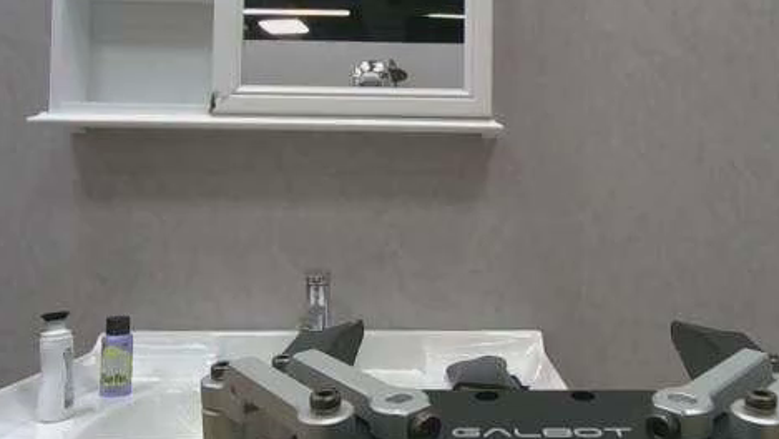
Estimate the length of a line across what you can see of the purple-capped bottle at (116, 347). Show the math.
Actual span ≈ 12.2 cm
Endpoints: (116, 316), (116, 396)
Span in pixels = 396 - 316 = 80 px
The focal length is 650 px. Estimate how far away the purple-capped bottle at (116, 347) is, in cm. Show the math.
Distance = focal length * actual span / span in pixels = 650 * 12.2 / 80 = 99.1 cm
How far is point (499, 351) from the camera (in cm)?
115.7
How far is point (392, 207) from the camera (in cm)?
120.0
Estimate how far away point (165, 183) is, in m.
1.18
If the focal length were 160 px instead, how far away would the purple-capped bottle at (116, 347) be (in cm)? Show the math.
Distance = focal length * actual span / span in pixels = 160 * 12.2 / 80 = 24.4 cm
